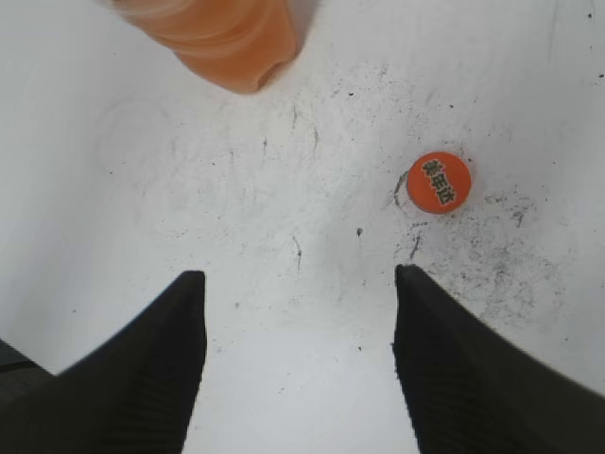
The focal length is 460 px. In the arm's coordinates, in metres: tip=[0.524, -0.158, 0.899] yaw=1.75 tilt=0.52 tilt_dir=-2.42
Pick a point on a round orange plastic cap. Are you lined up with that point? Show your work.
Round orange plastic cap: pixel (440, 182)
Going straight down, the gripper lands at: (362, 262)
Error right in the image ≈ 0.039 m
Error up in the image ≈ 0.039 m
Image right, in the arm's axes = (cos(yaw), sin(yaw)) = (cos(1.75), sin(1.75)) = (-0.178, 0.984)
Image up, in the arm's axes = (-sin(yaw), cos(yaw)) = (-0.984, -0.178)
Move = error right × image right + error up × image up = 0.039 × (-0.178, 0.984) + 0.039 × (-0.984, -0.178) = (-0.045, 0.031) m
Goal = tip + move = (0.524, -0.158) + (-0.045, 0.031) = (0.479, -0.127) m
Distance to move = √((-0.045)² + 0.031²) = 0.055 m
Lined up (within 0.02 m)? 0.055 ≥ 0.02, so no
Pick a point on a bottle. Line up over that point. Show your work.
Bottle: pixel (232, 42)
Going straight down, the gripper lands at: (362, 262)
Error right in the image ≈ -0.036 m
Error up in the image ≈ 0.087 m
Image right, in the arm's axes = (cos(yaw), sin(yaw)) = (cos(1.75), sin(1.75)) = (-0.178, 0.984)
Image up, in the arm's axes = (-sin(yaw), cos(yaw)) = (-0.984, -0.178)
Move = error right × image right + error up × image up = -0.036 × (-0.178, 0.984) + 0.087 × (-0.984, -0.178) = (-0.079, -0.051) m
Goal = tip + move = (0.524, -0.158) + (-0.079, -0.051) = (0.445, -0.209) m
Distance to move = √((-0.079)² + (-0.051)²) = 0.094 m
Lined up to begin with (within 0.02 m)? 0.094 ≥ 0.02, so no
